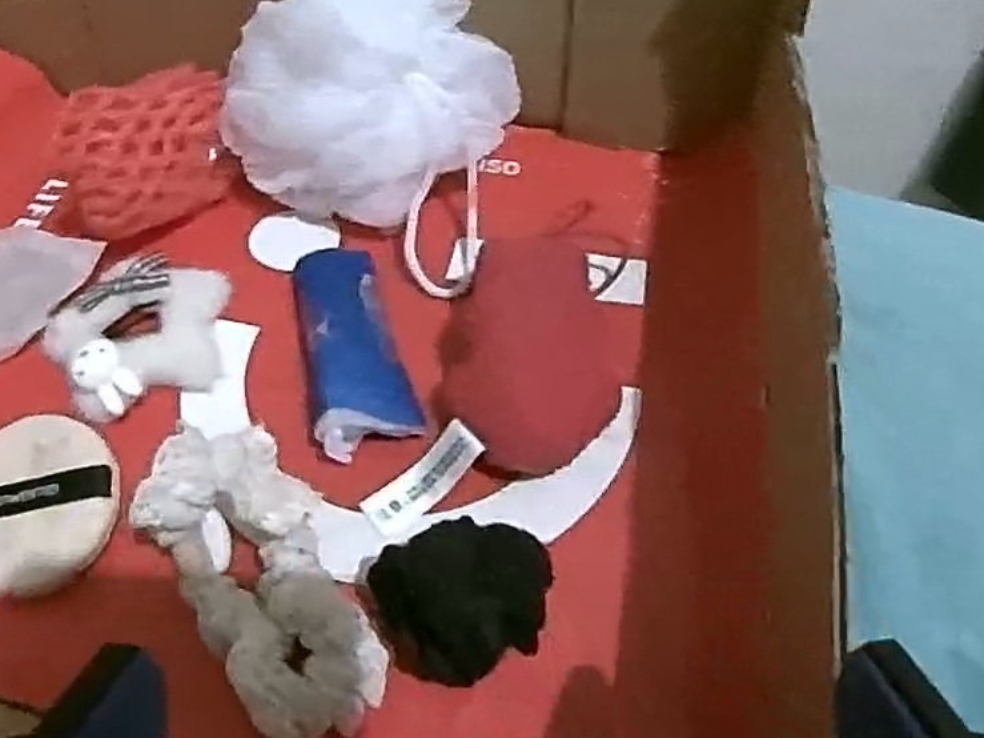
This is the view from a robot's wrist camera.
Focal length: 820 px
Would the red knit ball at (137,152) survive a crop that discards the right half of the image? yes
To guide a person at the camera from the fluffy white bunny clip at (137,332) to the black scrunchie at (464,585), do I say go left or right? right
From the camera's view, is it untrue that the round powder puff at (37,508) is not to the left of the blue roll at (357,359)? yes
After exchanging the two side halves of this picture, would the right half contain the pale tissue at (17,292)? yes
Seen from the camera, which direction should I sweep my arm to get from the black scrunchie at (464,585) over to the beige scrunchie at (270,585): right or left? left
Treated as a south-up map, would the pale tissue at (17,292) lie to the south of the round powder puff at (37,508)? yes
